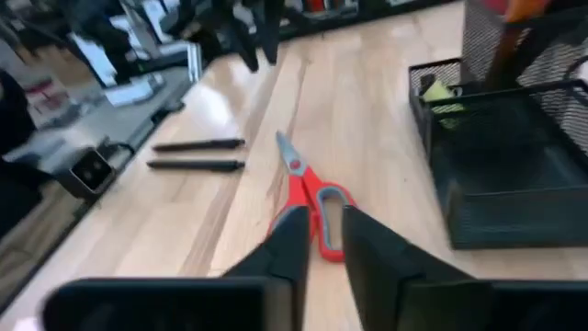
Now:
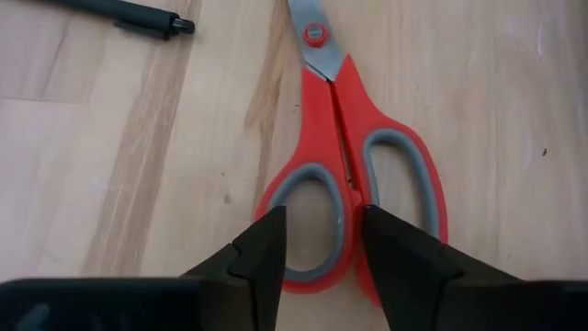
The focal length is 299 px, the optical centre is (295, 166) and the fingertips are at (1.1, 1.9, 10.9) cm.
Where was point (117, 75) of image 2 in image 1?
[209, 189]
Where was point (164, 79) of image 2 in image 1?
[229, 186]
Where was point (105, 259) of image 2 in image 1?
[192, 263]
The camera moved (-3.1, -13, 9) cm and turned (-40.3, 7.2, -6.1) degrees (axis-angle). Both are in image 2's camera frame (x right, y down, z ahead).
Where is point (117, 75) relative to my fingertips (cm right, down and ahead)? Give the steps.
In image 1: (209, 189)
Lens distortion: small
With the camera's turn undone = (209, 189) rotated by (40.3, -7.2, 6.1) degrees = (148, -73)
Disparity in y = -73 - 75 = -148 px
Pixels from centre = -73 - 166 = -239 px
Depth = (focal length * move down - pixels from centre * move ahead) / disparity = (299 * (-13) - (-239) * 9) / (-148) = (-3887 - (-2151)) / (-148) = -1736 / (-148) = 11.7 cm
Right of the camera = (x - centre x) * depth / focal length = (117 - 295) * 11.7 / 299 = -7.0 cm
Down from the camera = (y - centre y) * depth / focal length = (75 - 166) * 11.7 / 299 = -3.6 cm
From the fingertips = (right, down, depth) - fingertips = (-7.0, -3.6, 11.7) - (1.1, 1.9, 10.9) = (-8.1, -5.5, 0.8) cm
Between the fingers? no
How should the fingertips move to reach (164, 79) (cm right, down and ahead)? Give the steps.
In image 1: (229, 186)
Lens distortion: small
With the camera's turn undone = (229, 186) rotated by (40.3, -7.2, 6.1) degrees = (175, -73)
Disparity in y = -73 - 79 = -152 px
Pixels from centre = -73 - 166 = -239 px
Depth = (focal length * move down - pixels from centre * move ahead) / disparity = (299 * (-13) - (-239) * 9) / (-152) = (-3887 - (-2151)) / (-152) = -1736 / (-152) = 11.4 cm
Right of the camera = (x - centre x) * depth / focal length = (164 - 295) * 11.4 / 299 = -5.0 cm
Down from the camera = (y - centre y) * depth / focal length = (79 - 166) * 11.4 / 299 = -3.3 cm
From the fingertips = (right, down, depth) - fingertips = (-5.0, -3.3, 11.4) - (1.1, 1.9, 10.9) = (-6.1, -5.2, 0.5) cm
Between the fingers? no
